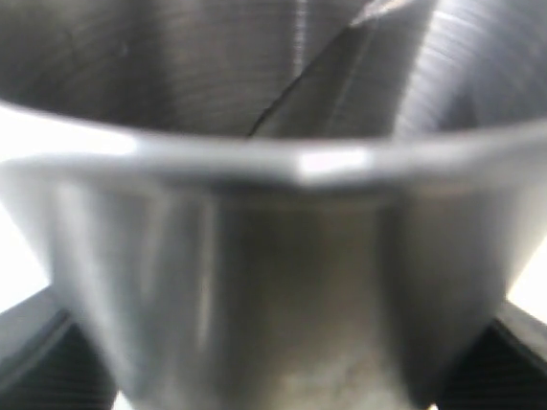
Q1. camera to pixel [546, 374] distance pls
(Unit: cm) Digits only.
A1. 7.0

Q2. Which is nearer in depth, pixel [52, 325] or pixel [6, 271]?
A2. pixel [52, 325]

Q3. Please report the distance between the lens and pixel [40, 321]. (Unit: cm) Digits only.
A3. 7.8

Q4. Report the depth value at pixel [533, 351]. (Unit: cm) Digits only.
A4. 7.3

Q5. How far does pixel [519, 330] lie from the point of view of this shot? (Unit: cm) Digits only.
A5. 7.8

Q6. How distant is pixel [52, 325] from pixel [519, 330]? (Unit: cm) Digits only.
A6. 7.6

